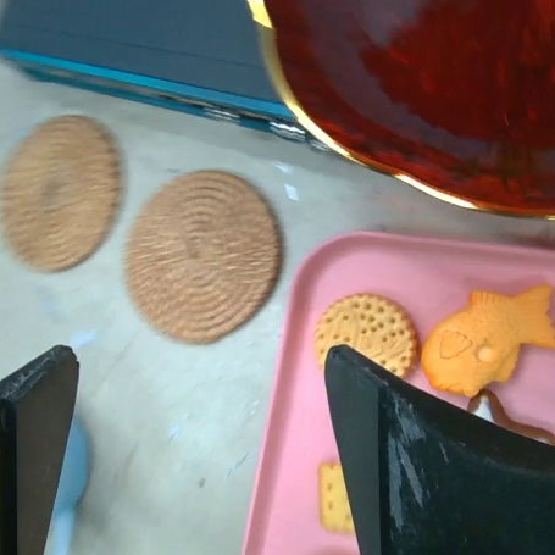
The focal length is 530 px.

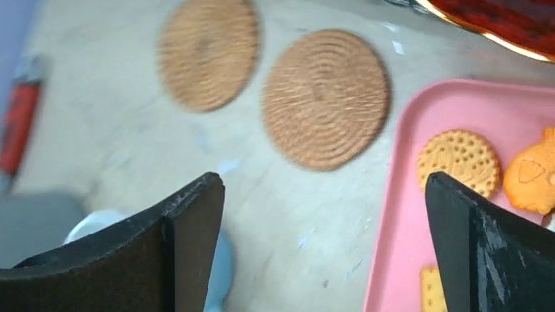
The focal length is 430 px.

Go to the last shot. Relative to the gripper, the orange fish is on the right.
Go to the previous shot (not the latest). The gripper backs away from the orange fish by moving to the left.
